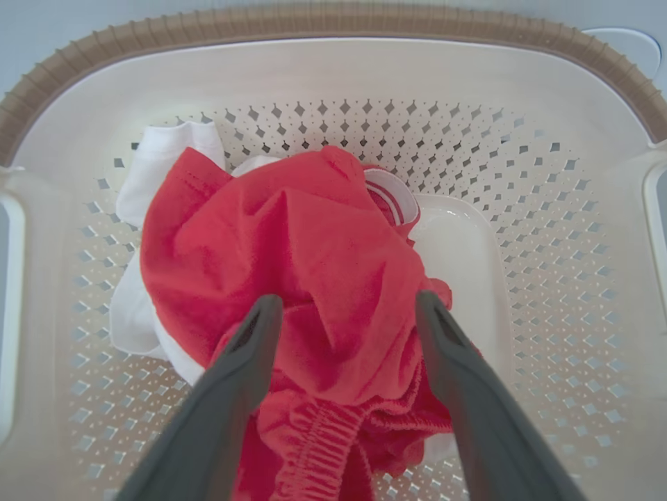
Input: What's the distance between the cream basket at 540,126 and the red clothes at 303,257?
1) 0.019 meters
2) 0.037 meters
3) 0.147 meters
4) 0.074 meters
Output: 3) 0.147 meters
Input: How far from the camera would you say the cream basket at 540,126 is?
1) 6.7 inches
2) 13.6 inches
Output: 1) 6.7 inches
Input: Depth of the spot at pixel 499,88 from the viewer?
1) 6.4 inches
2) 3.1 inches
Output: 1) 6.4 inches
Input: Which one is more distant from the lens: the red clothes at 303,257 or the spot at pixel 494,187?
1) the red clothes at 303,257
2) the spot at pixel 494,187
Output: 2) the spot at pixel 494,187
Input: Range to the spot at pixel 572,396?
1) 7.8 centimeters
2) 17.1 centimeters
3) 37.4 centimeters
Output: 2) 17.1 centimeters
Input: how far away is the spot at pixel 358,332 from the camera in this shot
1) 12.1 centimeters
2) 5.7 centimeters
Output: 1) 12.1 centimeters
